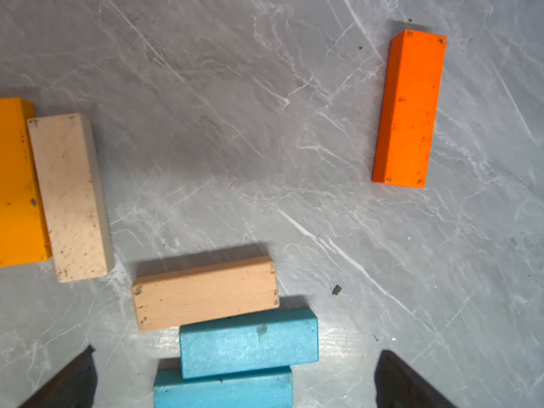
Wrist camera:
fingertip plane to the tan block located at (205, 293) ... 3 inches
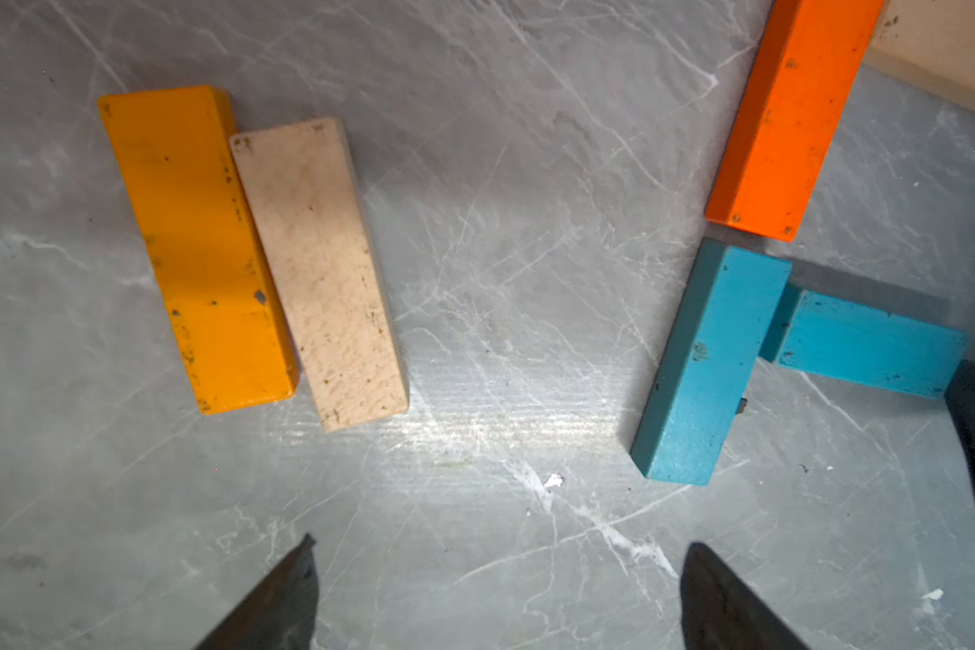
fingertip plane to the tan block located at (318, 275) ... 3 inches
